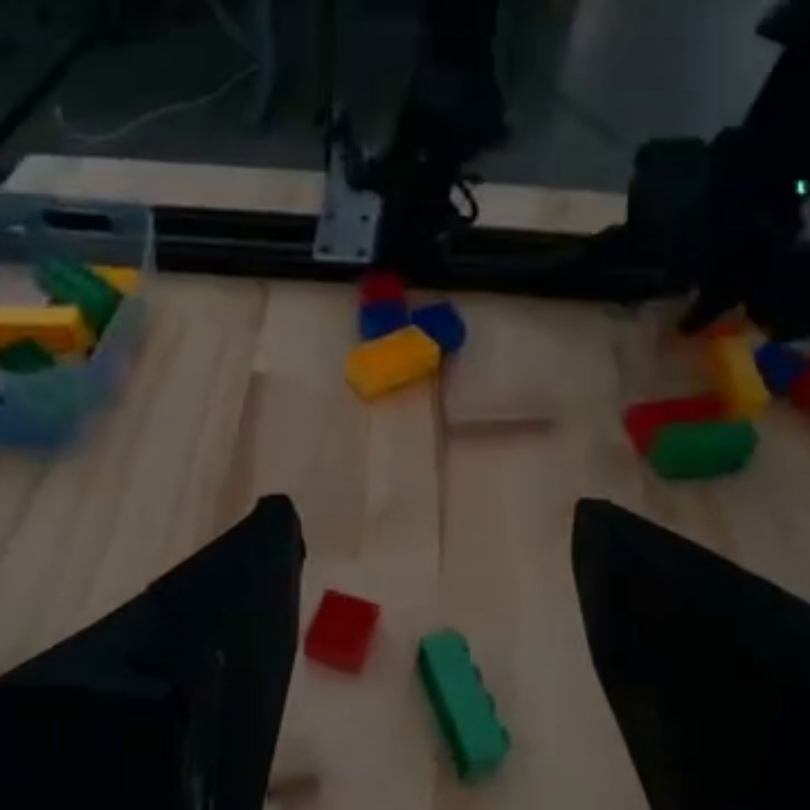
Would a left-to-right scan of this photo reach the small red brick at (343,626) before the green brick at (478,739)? Yes
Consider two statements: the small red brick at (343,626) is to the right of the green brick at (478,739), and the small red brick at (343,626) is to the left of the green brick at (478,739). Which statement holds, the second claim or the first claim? The second claim
